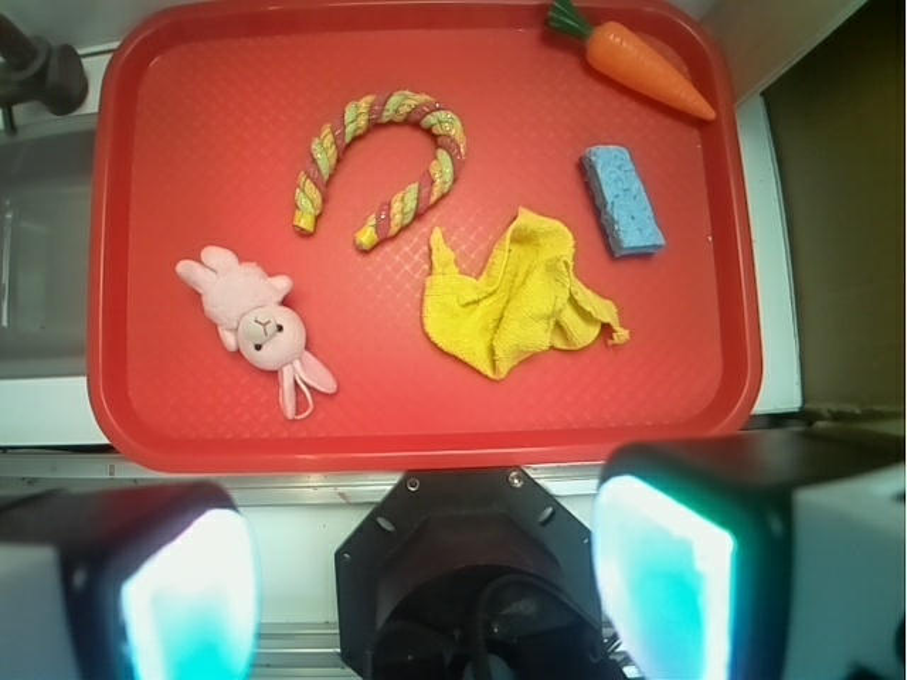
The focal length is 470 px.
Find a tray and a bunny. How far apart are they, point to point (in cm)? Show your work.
Tray: pixel (128, 213), depth ≈ 28.4 cm
Bunny: pixel (255, 325), depth ≈ 24.9 cm
Gap in the image plane ≈ 12.1 cm
Depth gap = 28.4 − 24.9 = 3.5 cm
Total distance = √(gap in the image plane² + depth gap²) = √(12.1² + 3.5²) = 12.6 cm
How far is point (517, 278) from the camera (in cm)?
26.5
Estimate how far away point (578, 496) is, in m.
0.280
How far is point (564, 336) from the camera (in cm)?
27.9
